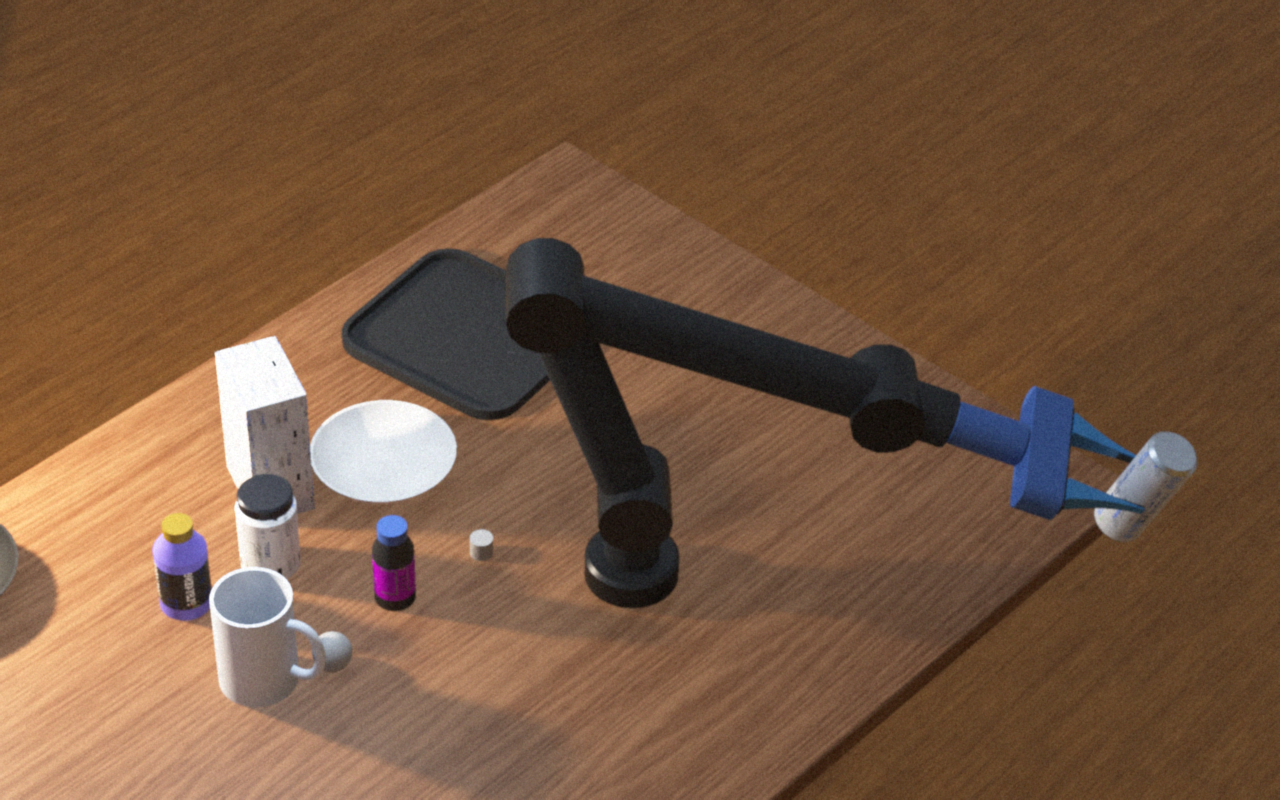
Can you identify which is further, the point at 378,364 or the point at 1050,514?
the point at 378,364

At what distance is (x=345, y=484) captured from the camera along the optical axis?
2.90 m

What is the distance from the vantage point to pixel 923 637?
109.22 inches

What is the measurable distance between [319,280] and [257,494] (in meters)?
1.51

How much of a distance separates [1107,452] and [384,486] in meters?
0.75

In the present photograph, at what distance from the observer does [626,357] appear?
3.07 metres

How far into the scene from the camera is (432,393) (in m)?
3.01

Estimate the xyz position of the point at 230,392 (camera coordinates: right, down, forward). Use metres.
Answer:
(-0.416, -0.008, 2.799)

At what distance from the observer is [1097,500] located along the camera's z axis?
8.946ft

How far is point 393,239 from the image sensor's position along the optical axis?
4303 mm

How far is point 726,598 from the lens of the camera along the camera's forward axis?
280.6cm

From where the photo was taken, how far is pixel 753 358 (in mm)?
2631

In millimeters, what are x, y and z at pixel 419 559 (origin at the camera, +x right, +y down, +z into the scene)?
(-227, 164, 2835)

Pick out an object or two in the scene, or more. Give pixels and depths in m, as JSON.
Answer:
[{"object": "bottle", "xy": [182, 569], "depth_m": 2.715}, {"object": "mug", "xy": [259, 638], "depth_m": 2.618}]

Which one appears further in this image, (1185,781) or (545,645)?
(1185,781)

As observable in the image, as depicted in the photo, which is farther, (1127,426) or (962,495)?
(1127,426)

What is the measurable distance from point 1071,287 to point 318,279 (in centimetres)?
116.0

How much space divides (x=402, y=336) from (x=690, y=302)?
331 mm
